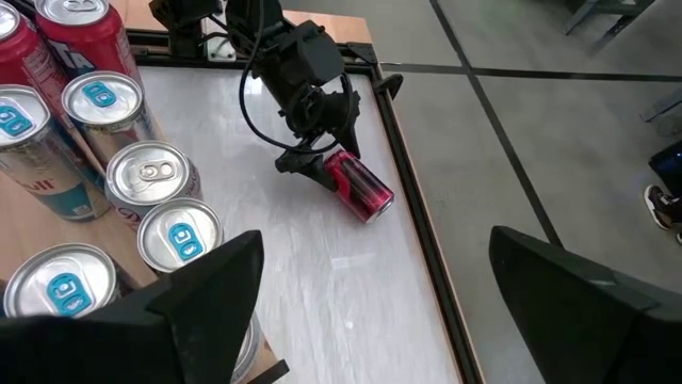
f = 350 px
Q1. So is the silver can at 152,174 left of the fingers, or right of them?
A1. left

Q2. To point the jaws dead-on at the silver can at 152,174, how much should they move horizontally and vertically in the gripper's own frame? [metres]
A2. 0.147 metres to the left; 0.021 metres down

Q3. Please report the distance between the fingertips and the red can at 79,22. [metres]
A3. about 0.344 metres

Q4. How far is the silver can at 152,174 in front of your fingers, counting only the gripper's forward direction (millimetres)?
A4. about 141 millimetres

